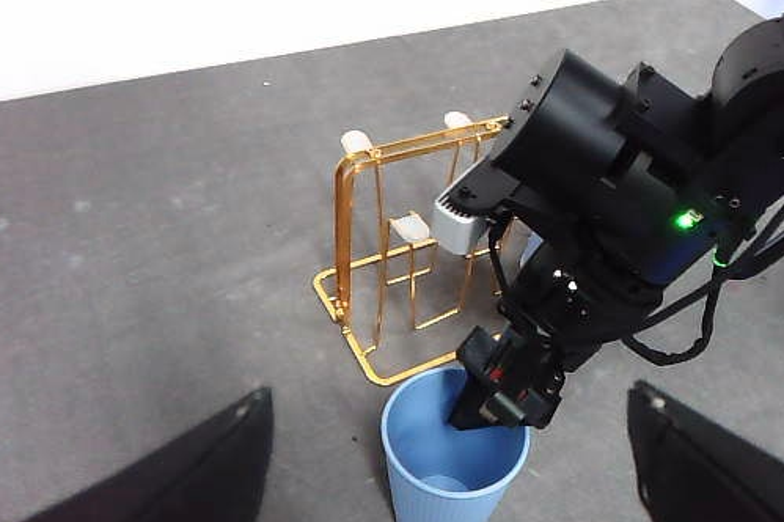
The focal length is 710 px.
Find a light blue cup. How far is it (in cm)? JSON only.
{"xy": [448, 474], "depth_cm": 47.7}
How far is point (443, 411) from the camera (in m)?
0.45
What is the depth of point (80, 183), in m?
0.67
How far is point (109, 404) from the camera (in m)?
0.51
